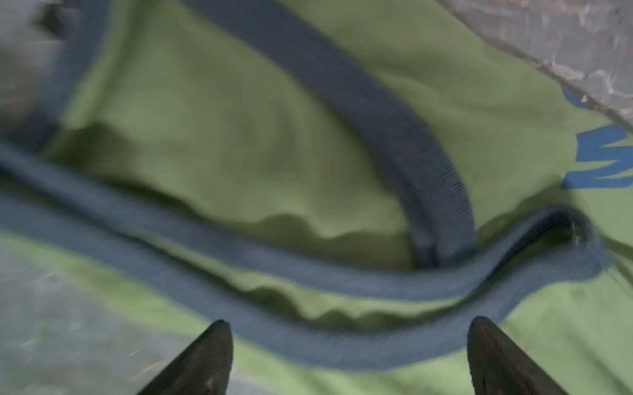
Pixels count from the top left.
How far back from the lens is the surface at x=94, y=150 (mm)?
136 mm
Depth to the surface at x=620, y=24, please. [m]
0.102 m
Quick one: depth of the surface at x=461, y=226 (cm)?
11.7 cm
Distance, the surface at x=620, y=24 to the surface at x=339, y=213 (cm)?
14.2 cm
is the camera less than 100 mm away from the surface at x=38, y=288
no
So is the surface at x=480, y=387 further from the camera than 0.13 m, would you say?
no
